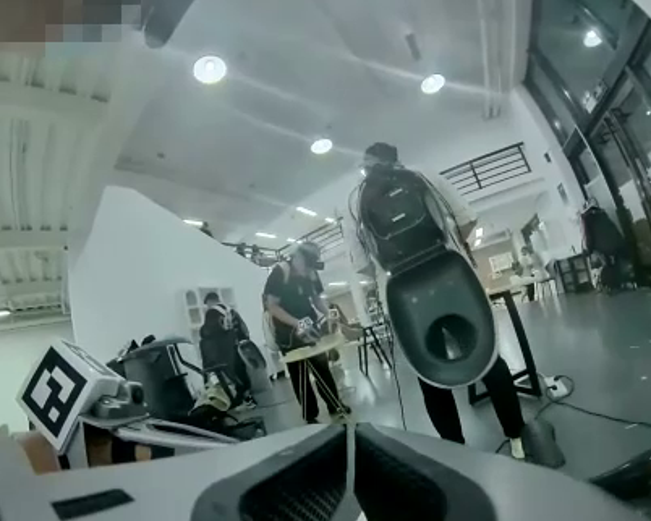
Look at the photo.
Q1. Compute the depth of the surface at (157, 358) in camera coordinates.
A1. The depth is 1.957 m.

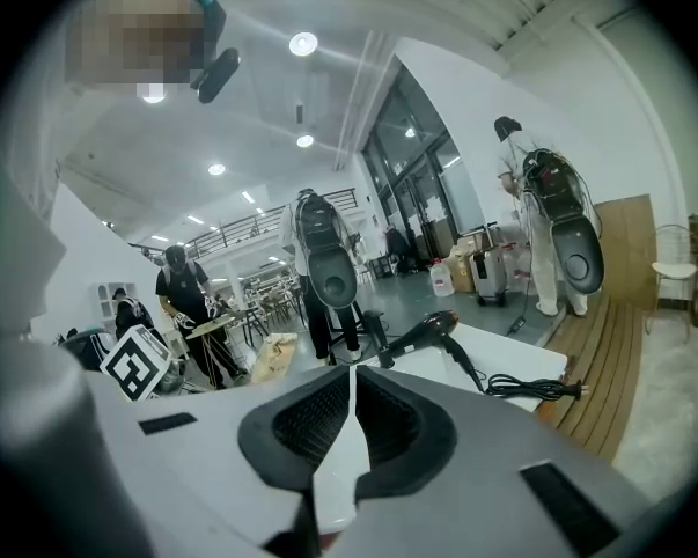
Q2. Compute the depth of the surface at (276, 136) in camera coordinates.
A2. The depth is 3.709 m.

